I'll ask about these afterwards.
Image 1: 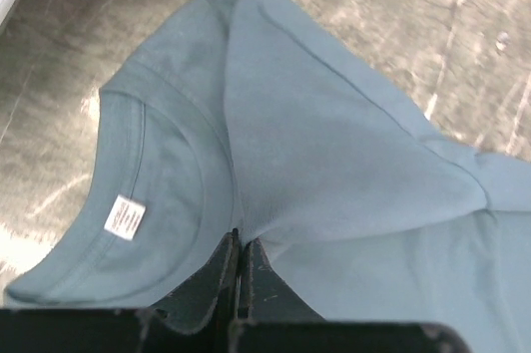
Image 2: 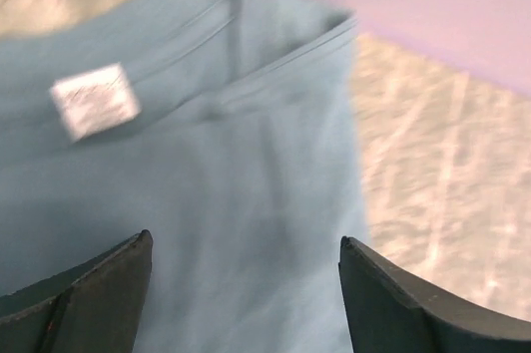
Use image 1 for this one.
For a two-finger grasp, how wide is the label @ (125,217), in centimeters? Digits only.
2.1
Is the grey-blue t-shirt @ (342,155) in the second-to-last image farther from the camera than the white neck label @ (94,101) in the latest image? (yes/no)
yes
